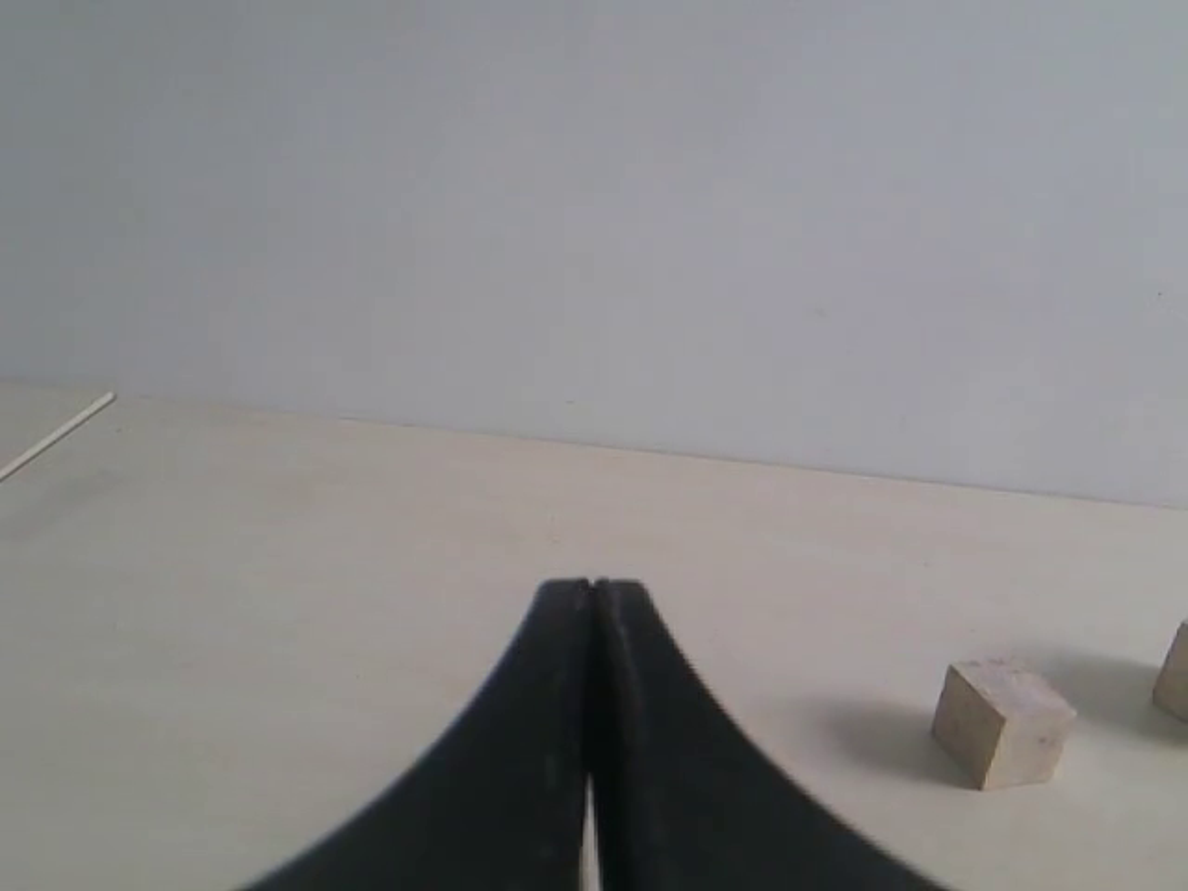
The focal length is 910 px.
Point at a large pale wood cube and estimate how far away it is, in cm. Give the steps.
Position in the image: (1005, 724)
Edge pixels: (976, 785), (1021, 667)
Apparent span = √((1021 - 976)² + (785 - 667)²) = 126 px
Actual span ≈ 5.6 cm
Depth = focal length · actual span / apparent span = 910 · 5.6 / 126 = 40.4 cm
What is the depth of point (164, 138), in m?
0.615
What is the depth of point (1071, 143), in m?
0.595
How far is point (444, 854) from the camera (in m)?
0.061
